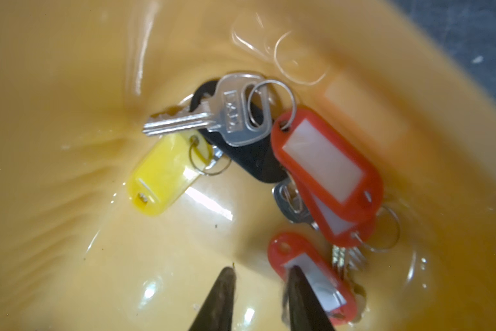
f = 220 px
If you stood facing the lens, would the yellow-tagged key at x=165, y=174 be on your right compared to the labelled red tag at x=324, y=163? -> Yes
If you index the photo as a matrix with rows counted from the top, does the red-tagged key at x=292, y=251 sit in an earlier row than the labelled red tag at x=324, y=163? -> No
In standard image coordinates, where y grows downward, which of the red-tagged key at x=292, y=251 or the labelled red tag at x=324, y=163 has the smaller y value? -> The labelled red tag
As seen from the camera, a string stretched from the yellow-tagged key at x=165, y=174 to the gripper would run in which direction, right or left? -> Right
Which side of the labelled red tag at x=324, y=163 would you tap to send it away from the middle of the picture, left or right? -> Left
